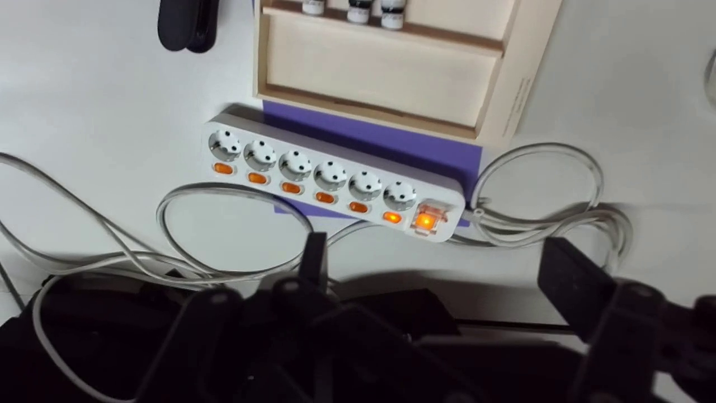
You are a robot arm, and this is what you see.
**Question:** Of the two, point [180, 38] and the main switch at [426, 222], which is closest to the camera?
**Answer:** point [180, 38]

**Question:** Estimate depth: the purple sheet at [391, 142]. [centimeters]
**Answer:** 48.6

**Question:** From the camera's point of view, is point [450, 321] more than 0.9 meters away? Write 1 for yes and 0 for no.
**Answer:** 0

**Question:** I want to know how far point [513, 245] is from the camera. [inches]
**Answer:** 20.3

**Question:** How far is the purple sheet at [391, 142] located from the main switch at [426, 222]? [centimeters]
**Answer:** 10.4

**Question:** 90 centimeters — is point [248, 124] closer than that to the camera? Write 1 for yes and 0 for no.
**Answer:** 1

